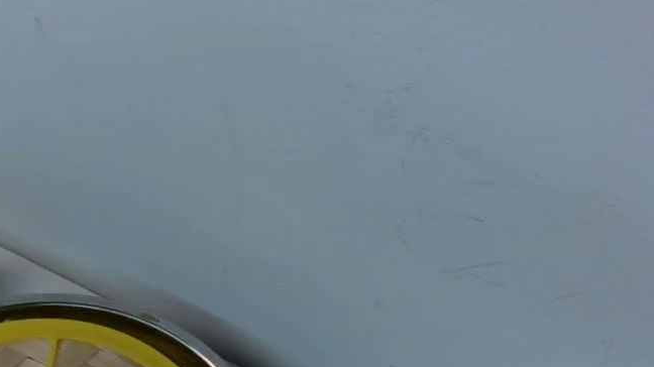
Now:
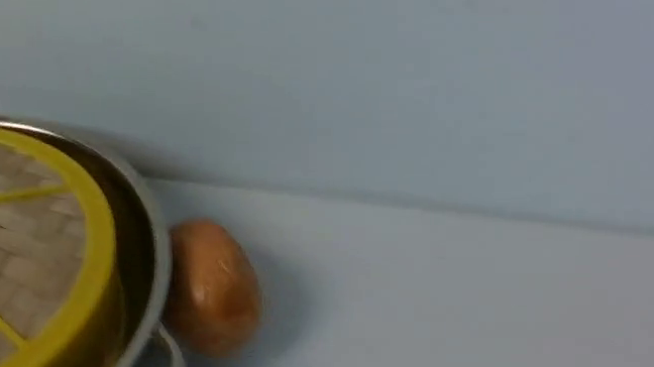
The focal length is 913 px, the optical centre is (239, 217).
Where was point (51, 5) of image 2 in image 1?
[242, 243]
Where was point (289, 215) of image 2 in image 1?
out of view
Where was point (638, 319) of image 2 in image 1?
out of view
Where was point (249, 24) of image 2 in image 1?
[441, 341]
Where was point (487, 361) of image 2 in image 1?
out of view
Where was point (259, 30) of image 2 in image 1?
[449, 348]
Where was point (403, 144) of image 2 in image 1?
out of view
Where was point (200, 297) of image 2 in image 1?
out of view
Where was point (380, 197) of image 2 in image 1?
out of view
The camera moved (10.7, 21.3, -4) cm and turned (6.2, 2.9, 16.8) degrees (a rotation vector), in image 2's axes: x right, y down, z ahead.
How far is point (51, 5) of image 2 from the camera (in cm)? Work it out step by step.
Same point in image 1: (242, 243)
Lens distortion: small
Corrected for the turn = (242, 243) rotated by (-6.2, -2.9, -16.8) degrees = (218, 346)
Disparity in y = 346 - 5 = 341 px
Pixels from centre = 346 - 217 = 129 px
Depth = (focal length · move down - pixels from centre · move ahead) / disparity = (913 · 21.3 - 129 · (-4)) / 341 = (19446.9 - (-516)) / 341 = 19962.9 / 341 = 58.5 cm
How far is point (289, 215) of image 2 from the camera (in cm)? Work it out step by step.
Same point in image 1: out of view, so can't triangulate
Depth ≈ 64.3 cm
